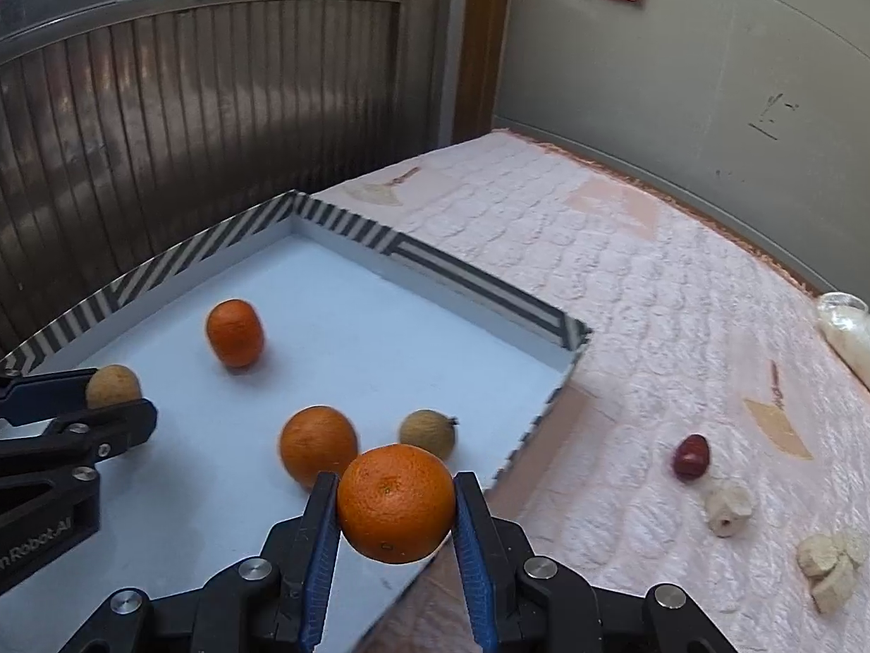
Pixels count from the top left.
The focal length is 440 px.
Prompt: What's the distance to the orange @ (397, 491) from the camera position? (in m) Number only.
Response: 0.10

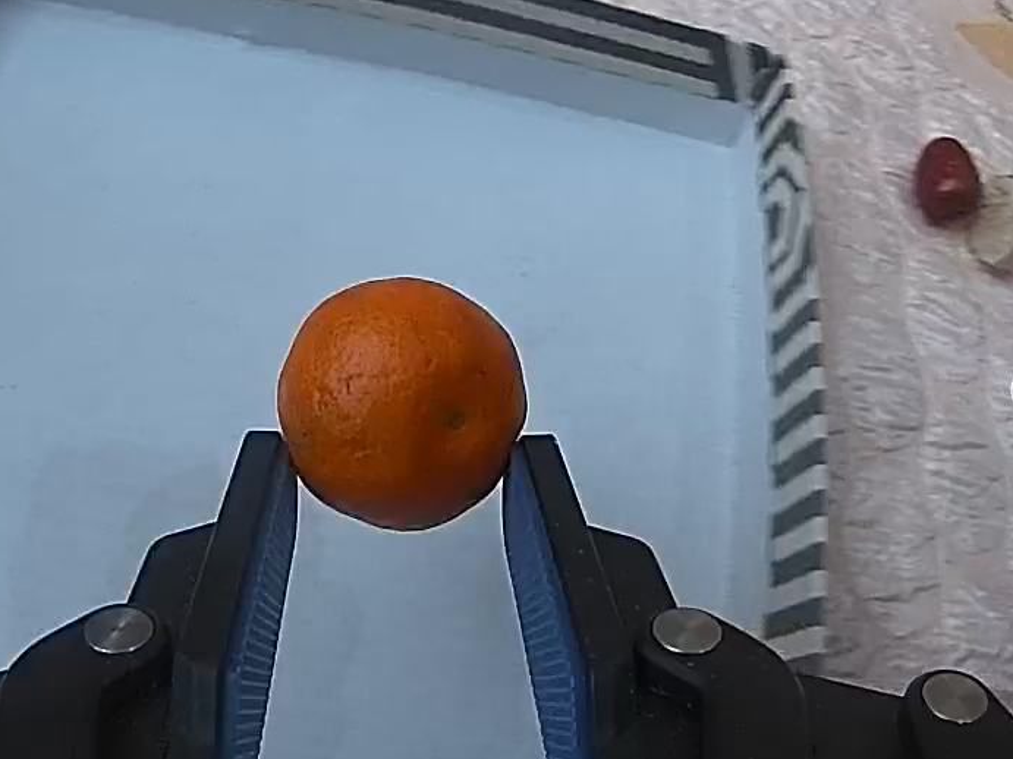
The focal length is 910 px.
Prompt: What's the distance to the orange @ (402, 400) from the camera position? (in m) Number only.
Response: 0.11

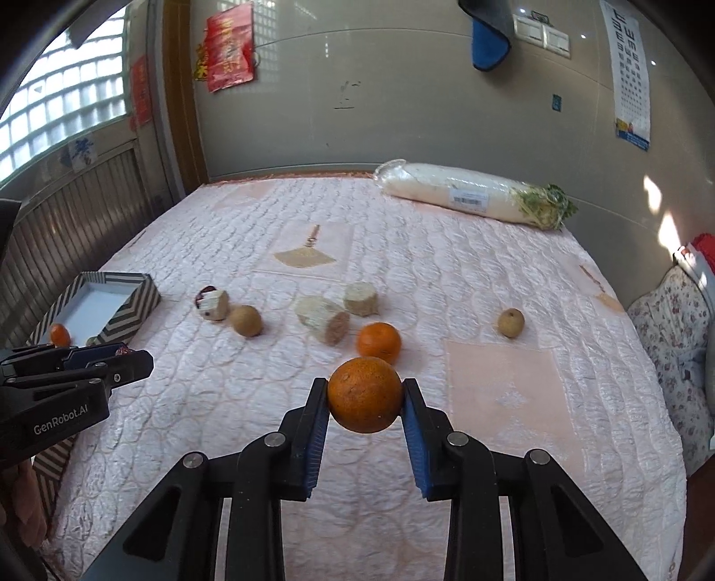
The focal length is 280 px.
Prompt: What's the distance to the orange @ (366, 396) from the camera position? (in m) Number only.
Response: 0.10

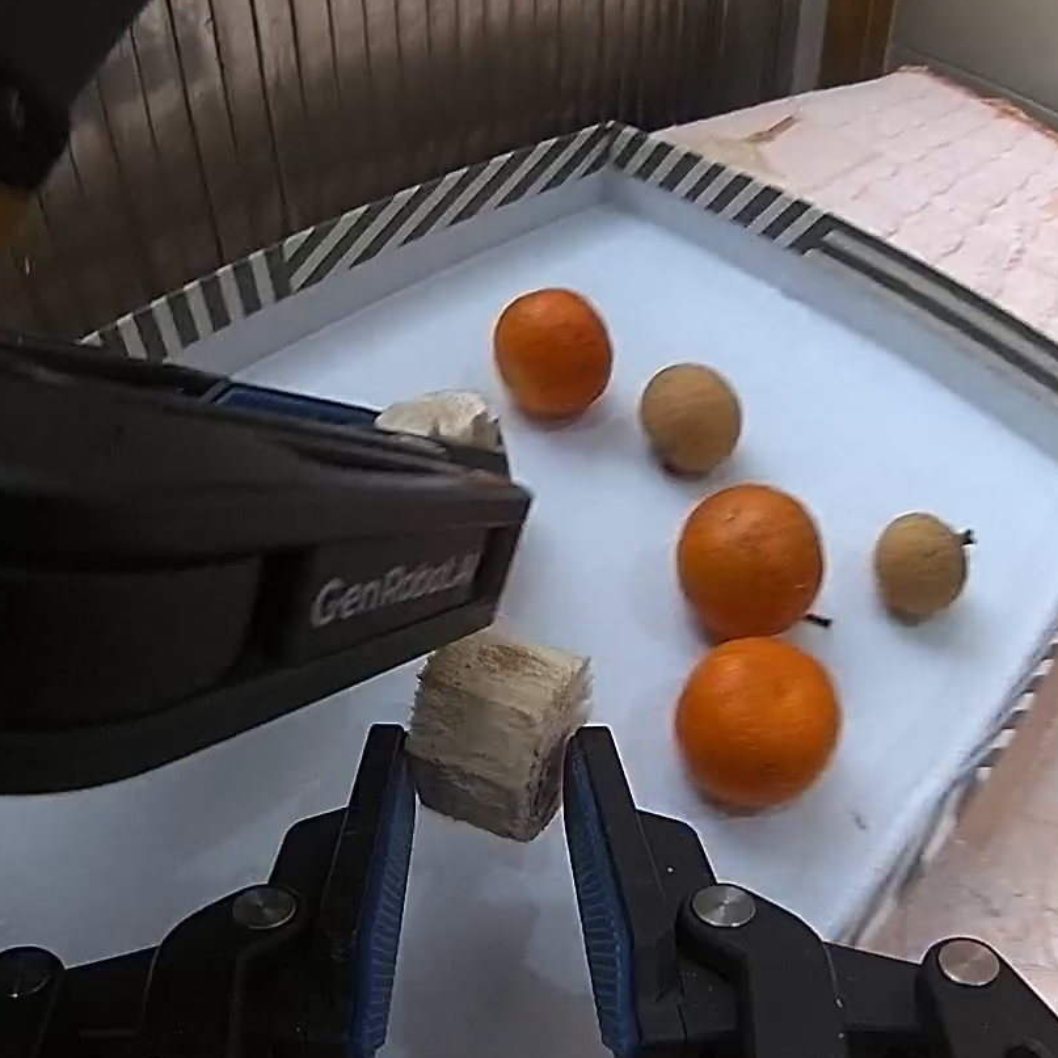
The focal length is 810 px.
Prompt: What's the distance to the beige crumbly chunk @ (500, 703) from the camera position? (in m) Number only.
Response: 0.11

